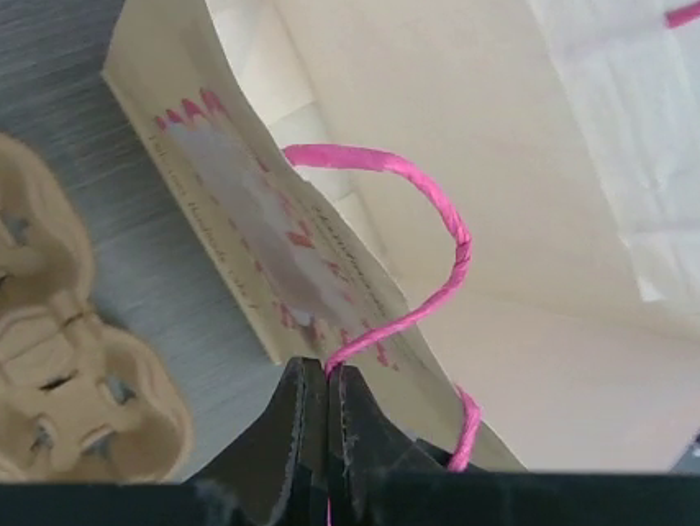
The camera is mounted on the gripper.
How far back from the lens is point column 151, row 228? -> Approx. 0.385 m.
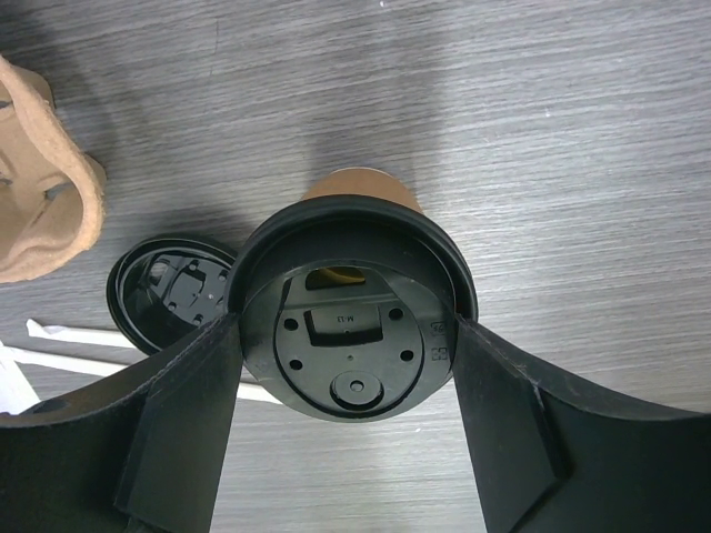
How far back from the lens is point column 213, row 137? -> Approx. 0.216 m.
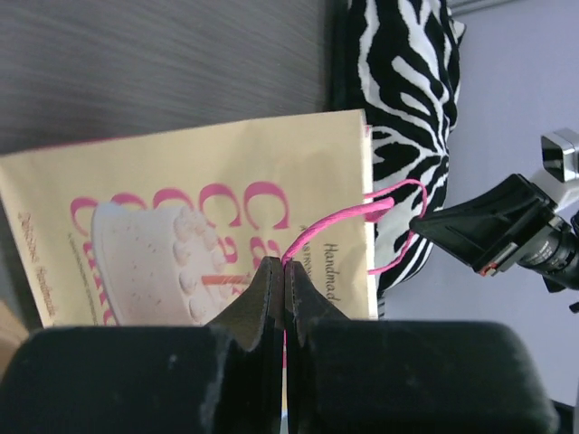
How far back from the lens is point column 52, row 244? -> Approx. 0.247 m.
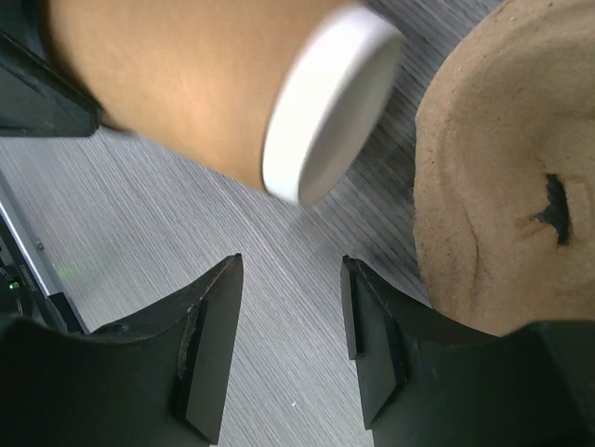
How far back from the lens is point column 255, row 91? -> Approx. 0.090 m.
